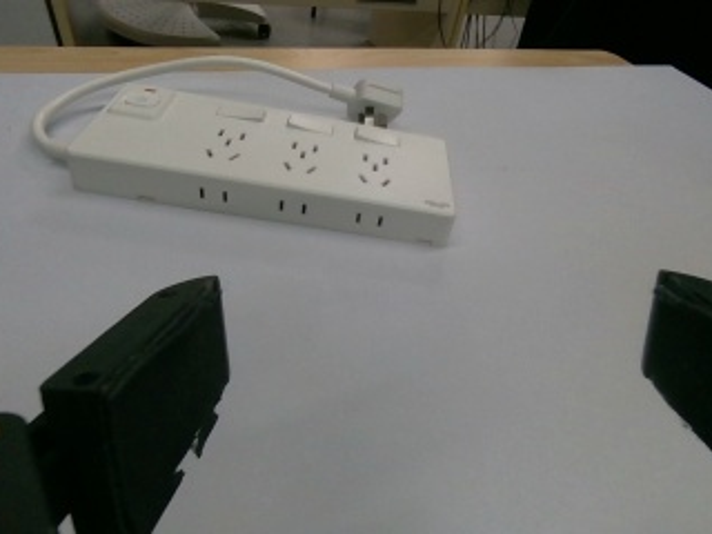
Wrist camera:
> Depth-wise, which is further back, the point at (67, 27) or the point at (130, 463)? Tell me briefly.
The point at (67, 27), by depth.
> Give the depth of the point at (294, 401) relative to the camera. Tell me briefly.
Maybe 20.5 cm.
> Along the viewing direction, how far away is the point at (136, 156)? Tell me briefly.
I'd estimate 26.7 cm.
